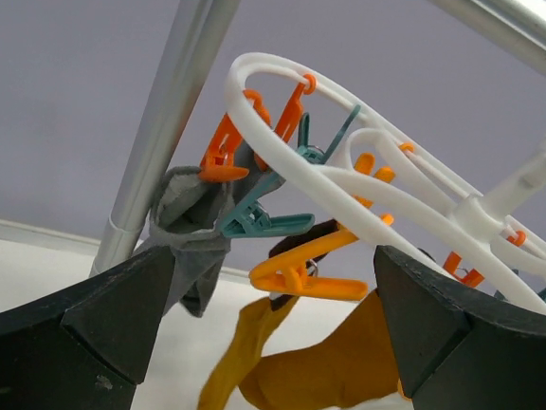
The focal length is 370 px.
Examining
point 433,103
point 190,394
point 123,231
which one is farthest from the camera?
point 190,394

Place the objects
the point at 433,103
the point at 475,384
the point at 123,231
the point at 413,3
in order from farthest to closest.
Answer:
the point at 433,103, the point at 413,3, the point at 123,231, the point at 475,384

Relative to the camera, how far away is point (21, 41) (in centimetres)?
34.6

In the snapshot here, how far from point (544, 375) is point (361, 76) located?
1.222 ft

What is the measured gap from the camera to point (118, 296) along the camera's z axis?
0.343ft

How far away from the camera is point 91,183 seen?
1.578 ft

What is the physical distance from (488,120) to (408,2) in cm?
18.3

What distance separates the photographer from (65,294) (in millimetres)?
95

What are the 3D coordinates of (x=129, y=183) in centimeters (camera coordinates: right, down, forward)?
(-7.5, -1.1, 19.5)

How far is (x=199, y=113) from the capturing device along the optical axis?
41.7 cm

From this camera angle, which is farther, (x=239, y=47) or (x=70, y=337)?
(x=239, y=47)

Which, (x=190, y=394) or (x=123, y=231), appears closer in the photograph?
(x=123, y=231)

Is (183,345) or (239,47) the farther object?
(183,345)

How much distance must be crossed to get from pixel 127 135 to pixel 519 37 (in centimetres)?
39.7

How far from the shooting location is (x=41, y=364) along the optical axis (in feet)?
0.238

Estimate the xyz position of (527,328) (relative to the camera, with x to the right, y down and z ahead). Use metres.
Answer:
(0.045, 0.022, 0.063)

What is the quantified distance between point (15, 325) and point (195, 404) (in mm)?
457

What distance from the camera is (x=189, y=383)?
1.570 feet

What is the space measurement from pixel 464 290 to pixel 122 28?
36.2 cm

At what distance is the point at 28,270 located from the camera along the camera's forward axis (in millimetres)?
485

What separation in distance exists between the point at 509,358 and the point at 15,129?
0.494 meters

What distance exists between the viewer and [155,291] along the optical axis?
13.3cm

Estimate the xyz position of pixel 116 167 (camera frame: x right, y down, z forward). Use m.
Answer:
(-0.193, -0.046, 0.464)
